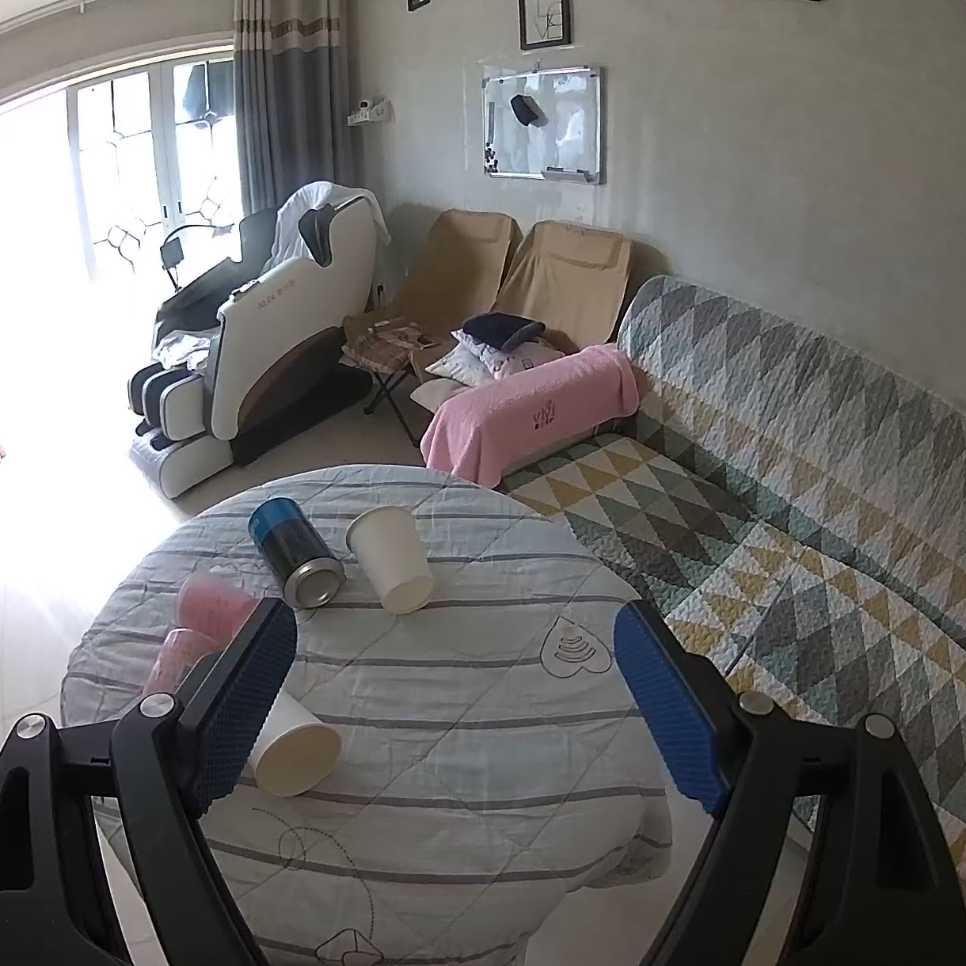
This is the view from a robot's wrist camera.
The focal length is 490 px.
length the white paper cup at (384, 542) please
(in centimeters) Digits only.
10.5
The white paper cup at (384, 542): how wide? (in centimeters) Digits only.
6.0
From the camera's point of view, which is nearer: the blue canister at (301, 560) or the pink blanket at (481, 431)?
blue canister
